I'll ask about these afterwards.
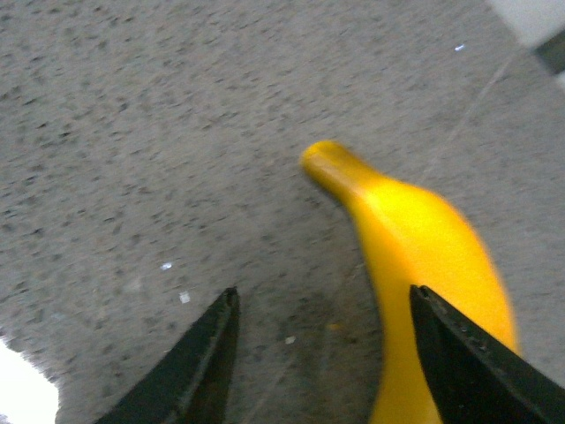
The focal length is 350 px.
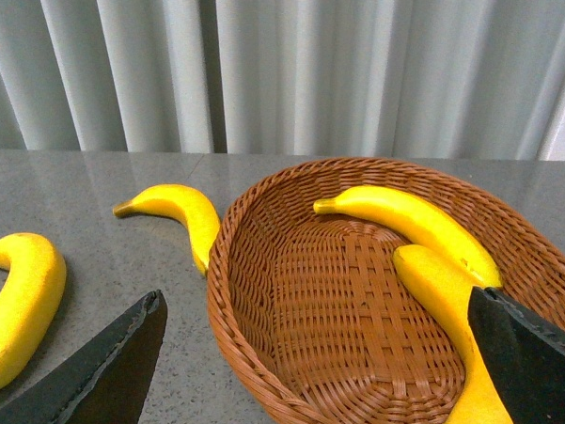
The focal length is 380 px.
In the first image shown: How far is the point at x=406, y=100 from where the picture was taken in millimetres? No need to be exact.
About 162 millimeters.
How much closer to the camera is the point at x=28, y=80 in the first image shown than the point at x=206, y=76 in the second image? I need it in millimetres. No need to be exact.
478 millimeters.
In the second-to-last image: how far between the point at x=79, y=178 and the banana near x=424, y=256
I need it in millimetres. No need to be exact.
About 111 millimeters.
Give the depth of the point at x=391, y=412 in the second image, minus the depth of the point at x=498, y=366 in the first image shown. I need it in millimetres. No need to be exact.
158 millimeters.
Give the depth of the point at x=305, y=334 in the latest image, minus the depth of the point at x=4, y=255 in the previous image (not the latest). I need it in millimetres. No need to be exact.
179 millimeters.
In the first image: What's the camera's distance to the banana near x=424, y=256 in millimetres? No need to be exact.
About 112 millimeters.
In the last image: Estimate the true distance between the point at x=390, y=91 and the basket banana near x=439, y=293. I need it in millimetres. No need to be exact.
About 408 millimeters.
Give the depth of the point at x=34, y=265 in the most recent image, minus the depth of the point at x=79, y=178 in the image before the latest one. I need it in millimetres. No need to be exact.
198 millimeters.
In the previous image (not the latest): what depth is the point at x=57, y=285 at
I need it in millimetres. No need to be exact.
About 100 millimeters.
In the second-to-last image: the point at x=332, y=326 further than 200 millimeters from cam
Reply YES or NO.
NO.
